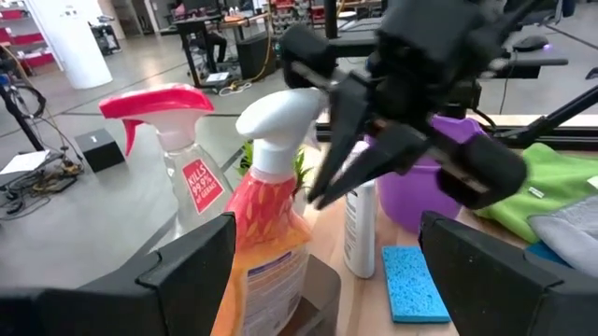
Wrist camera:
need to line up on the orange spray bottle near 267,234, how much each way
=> Move 3.6 cm to the left and 6.3 cm down.
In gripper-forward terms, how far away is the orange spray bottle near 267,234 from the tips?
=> I'd say 9.4 cm.
